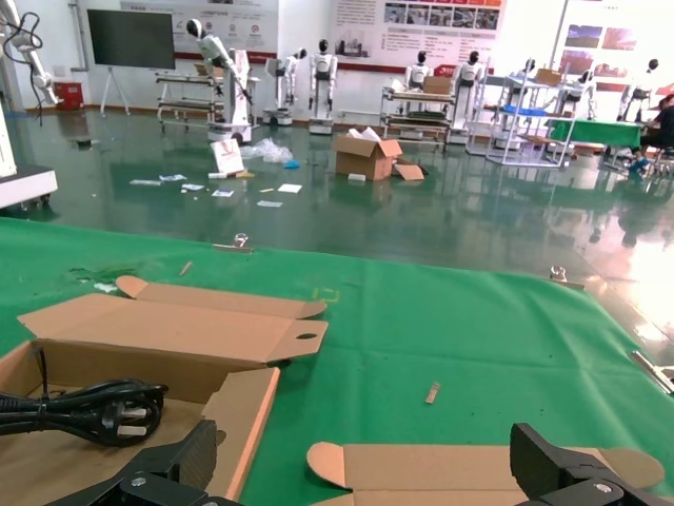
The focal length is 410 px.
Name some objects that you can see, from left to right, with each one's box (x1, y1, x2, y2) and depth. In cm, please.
white humanoid robot: [0, 0, 59, 209]; 267.0 cm
black power cable: [0, 349, 167, 447]; 34.8 cm
open cardboard box: [0, 276, 328, 506]; 41.2 cm
black display screen: [87, 9, 175, 70]; 547.0 cm
white humanoid robot: [186, 19, 255, 144]; 510.3 cm
clear plastic bag: [240, 138, 293, 163]; 473.5 cm
white humanoid robot: [263, 48, 308, 125]; 560.1 cm
open cardboard box: [308, 443, 665, 506]; 34.9 cm
white humanoid robot: [310, 39, 338, 135]; 534.1 cm
open cardboard box: [333, 135, 402, 180]; 403.4 cm
white humanoid robot: [405, 51, 433, 91]; 528.1 cm
white humanoid robot: [451, 51, 484, 143]; 509.2 cm
white humanoid robot: [558, 70, 597, 120]; 484.1 cm
white humanoid robot: [617, 59, 659, 122]; 492.4 cm

